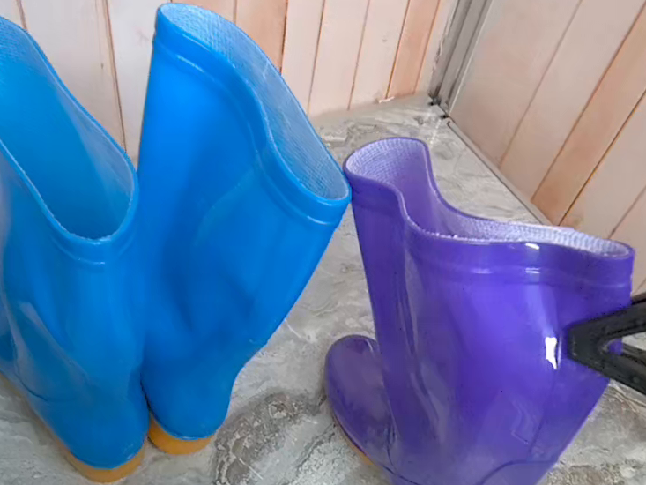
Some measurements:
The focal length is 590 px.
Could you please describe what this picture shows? Shiny blue and purple rubber boots stand on a grey marbled surface in front of wood-look panels, with a black gripper tip at the right edge.
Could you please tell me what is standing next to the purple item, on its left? A pair of blue rubber boots is standing to the left of the purple boot.
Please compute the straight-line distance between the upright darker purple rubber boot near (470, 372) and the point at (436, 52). roughly 68.8 cm
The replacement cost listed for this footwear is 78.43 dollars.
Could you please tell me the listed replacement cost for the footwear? The listed replacement cost is 78.43 dollars.
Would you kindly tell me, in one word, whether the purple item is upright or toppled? Upright
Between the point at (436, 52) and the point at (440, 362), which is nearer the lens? The point at (440, 362) is closest.
